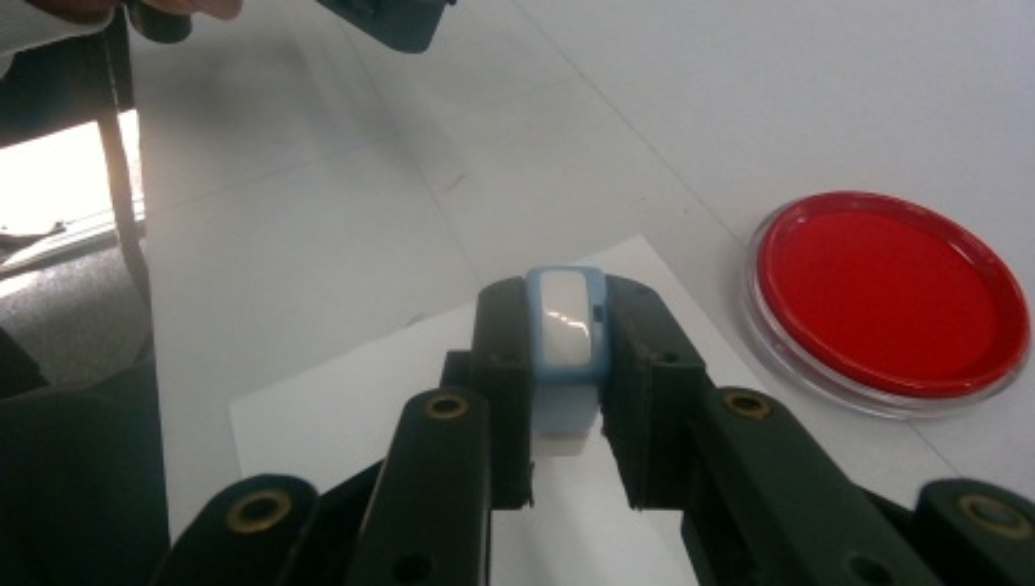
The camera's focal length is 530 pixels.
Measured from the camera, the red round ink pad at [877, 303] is 161 mm away.
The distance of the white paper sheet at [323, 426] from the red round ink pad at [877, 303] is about 172 mm.
